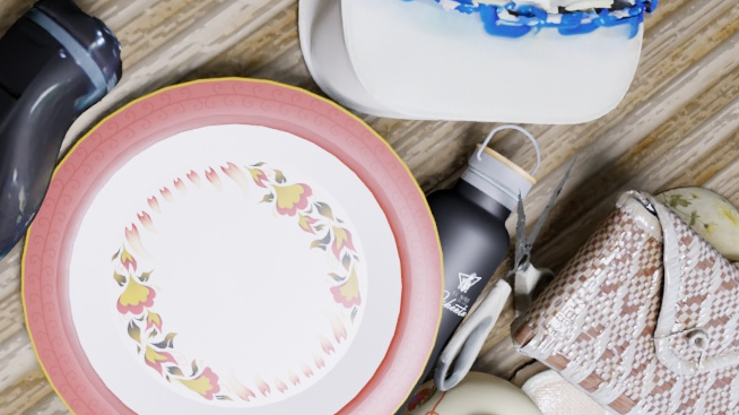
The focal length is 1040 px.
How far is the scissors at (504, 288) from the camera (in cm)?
63.9
